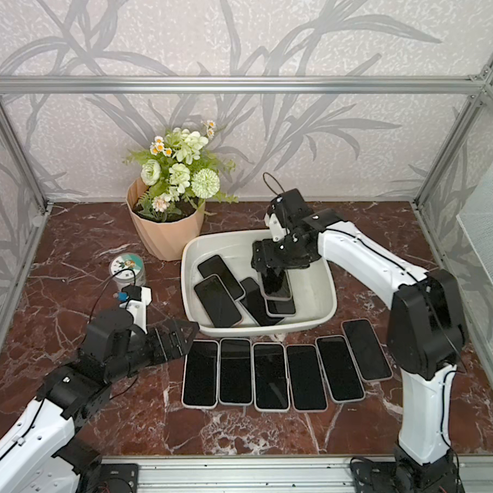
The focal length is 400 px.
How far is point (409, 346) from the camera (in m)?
0.536
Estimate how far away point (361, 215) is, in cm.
119.9
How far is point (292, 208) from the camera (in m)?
0.768
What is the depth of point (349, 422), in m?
0.827
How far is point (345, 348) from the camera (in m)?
0.921
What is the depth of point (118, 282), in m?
0.969
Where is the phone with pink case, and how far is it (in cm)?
(201, 360), 90.1 cm
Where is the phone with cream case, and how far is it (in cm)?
(270, 367), 88.6 cm
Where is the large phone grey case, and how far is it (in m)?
(337, 362), 0.896 m
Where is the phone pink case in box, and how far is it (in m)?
(308, 394), 0.854 m
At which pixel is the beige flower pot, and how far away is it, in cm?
(173, 240), 98.8 cm
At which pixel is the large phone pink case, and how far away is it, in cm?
(221, 310), 96.6 cm
